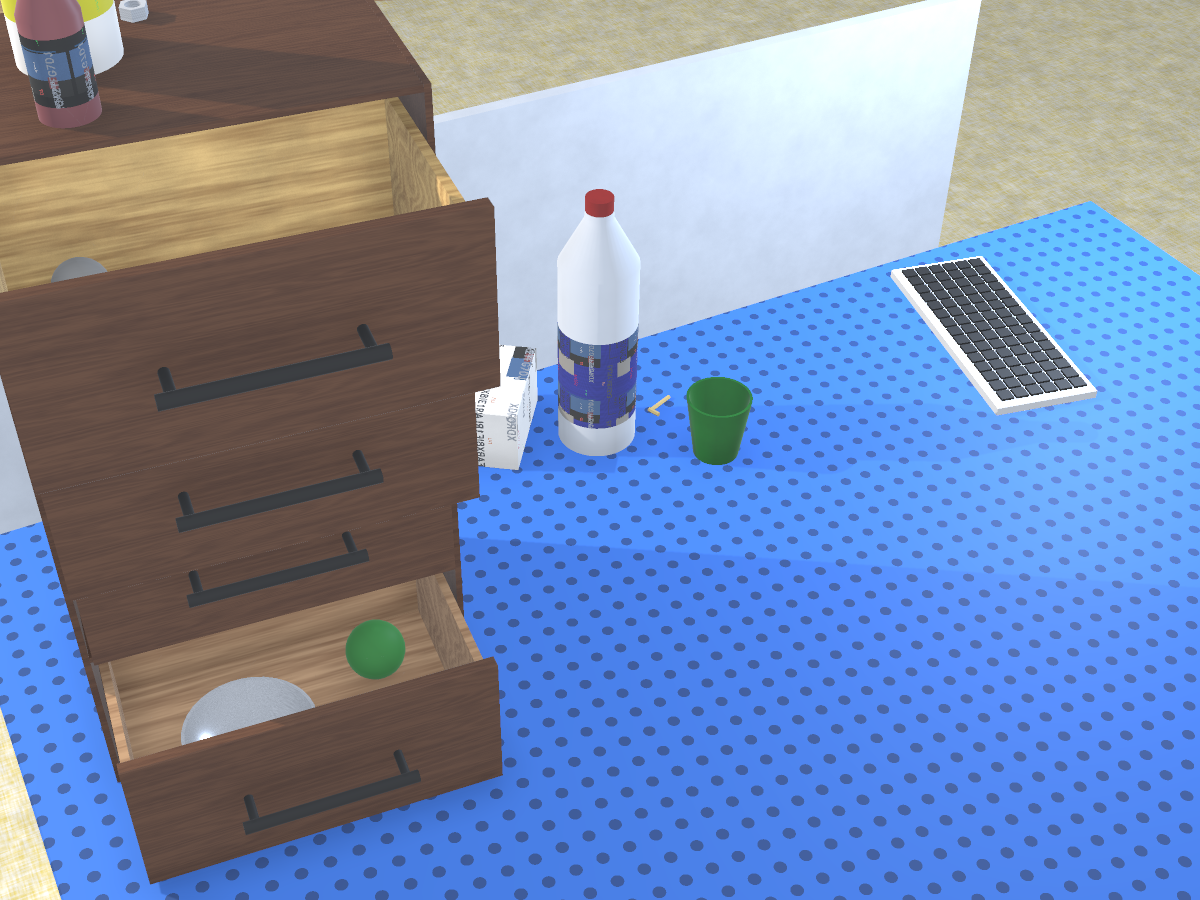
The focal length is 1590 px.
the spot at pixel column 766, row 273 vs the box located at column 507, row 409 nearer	the box located at column 507, row 409
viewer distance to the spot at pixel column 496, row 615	5 feet
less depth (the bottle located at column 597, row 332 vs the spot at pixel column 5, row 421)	the bottle located at column 597, row 332
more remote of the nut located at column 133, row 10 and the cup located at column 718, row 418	the cup
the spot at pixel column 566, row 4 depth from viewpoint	15 feet
